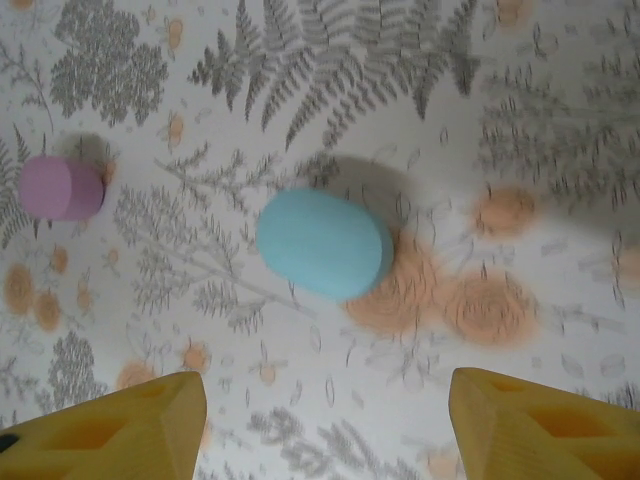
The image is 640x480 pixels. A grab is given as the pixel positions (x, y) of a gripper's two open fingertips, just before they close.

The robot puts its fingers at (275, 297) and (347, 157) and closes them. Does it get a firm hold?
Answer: Yes

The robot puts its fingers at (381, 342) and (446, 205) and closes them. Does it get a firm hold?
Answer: No

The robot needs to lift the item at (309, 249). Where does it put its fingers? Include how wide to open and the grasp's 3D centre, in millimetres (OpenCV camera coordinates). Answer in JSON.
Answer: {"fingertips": [[310, 306], [357, 176]], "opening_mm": 63, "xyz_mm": [5, 2, 177]}

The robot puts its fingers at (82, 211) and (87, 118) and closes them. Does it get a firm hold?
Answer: No

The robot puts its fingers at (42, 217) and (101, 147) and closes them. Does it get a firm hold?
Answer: Yes

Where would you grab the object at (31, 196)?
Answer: [[70, 237], [75, 146]]

